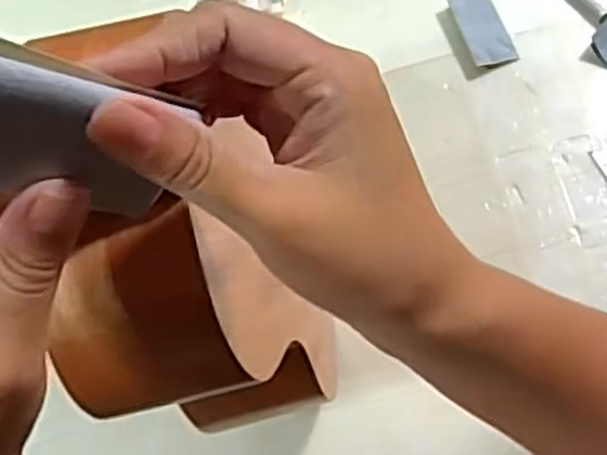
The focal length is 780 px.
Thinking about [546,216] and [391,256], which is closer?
[391,256]

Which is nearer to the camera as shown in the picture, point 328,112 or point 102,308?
point 328,112

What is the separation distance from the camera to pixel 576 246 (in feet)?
1.847

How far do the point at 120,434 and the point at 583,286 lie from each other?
1.125 feet

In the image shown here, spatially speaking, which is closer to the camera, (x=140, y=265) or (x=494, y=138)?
(x=140, y=265)

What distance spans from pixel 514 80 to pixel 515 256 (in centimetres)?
15.4

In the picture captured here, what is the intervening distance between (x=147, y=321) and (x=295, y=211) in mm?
137

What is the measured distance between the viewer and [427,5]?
66.6cm

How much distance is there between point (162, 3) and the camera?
711mm

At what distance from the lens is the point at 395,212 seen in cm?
21.5

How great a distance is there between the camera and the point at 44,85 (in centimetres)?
19.5

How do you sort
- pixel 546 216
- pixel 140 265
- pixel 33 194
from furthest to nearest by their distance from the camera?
pixel 546 216 > pixel 140 265 > pixel 33 194

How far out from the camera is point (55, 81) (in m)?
0.196

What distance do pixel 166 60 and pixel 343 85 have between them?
46 mm

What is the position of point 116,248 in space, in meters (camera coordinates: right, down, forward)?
(-0.070, 0.007, 0.326)

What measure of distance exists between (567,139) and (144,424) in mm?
380

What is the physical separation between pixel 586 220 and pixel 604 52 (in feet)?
0.492

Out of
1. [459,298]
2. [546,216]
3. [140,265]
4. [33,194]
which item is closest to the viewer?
[33,194]

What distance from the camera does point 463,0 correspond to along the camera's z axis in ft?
2.096

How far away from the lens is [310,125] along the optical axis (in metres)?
0.216

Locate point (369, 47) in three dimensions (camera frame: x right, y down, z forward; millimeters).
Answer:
(56, -155, 660)

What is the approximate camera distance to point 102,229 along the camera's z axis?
328mm

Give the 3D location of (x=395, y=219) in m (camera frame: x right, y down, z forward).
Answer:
(0.025, -0.002, 0.215)
